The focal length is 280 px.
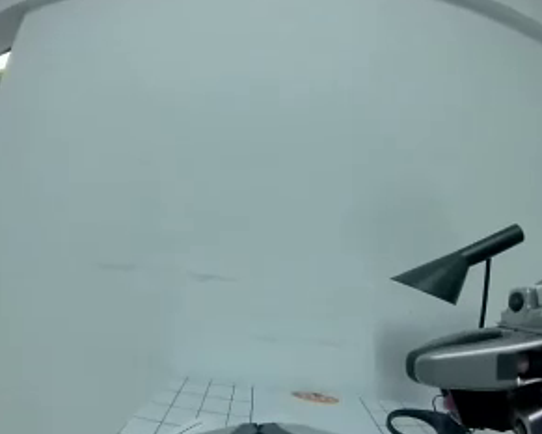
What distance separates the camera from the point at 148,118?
2.732ft

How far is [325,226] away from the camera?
30.29 inches

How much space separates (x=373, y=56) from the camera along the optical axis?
845mm

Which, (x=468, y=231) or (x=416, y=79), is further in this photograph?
(x=416, y=79)

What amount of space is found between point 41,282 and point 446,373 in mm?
1091

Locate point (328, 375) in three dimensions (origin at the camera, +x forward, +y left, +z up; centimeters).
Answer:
(69.7, -17.0, -43.7)

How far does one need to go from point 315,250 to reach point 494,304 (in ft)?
1.975

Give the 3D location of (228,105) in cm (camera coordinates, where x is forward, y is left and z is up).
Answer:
(82.9, 12.1, 33.2)

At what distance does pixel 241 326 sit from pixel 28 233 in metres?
0.813

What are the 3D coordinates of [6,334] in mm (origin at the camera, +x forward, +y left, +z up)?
(745, 1010, -388)

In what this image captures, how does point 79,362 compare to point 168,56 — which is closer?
point 79,362

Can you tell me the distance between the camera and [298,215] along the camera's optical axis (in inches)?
30.52

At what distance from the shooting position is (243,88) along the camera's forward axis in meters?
0.836

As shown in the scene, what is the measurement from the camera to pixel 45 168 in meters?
0.828

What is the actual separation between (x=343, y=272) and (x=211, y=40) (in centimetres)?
82.8

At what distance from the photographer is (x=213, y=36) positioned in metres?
0.870

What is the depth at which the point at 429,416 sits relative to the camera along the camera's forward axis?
21.39 inches

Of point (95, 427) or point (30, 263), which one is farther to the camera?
point (30, 263)

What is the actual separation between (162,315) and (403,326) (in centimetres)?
69.7

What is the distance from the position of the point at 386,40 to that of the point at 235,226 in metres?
0.770

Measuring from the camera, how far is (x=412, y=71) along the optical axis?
0.837 m
